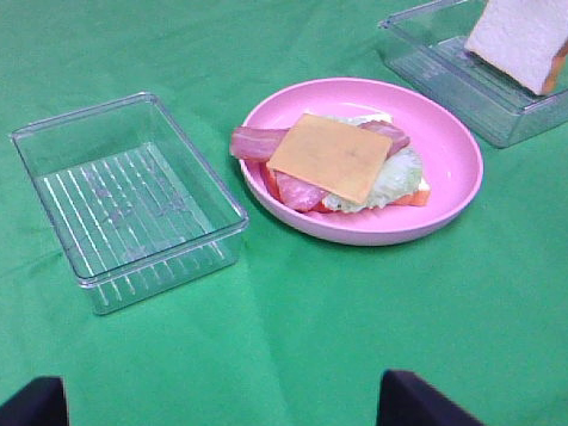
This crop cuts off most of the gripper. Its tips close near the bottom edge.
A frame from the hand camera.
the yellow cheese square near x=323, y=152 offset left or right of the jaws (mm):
93 right
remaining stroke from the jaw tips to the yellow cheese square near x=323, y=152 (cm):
39.1
